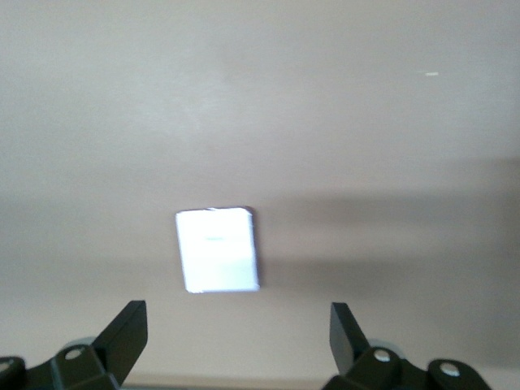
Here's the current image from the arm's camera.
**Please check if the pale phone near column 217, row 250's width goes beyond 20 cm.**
no

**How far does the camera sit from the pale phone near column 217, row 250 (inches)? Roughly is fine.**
around 13 in

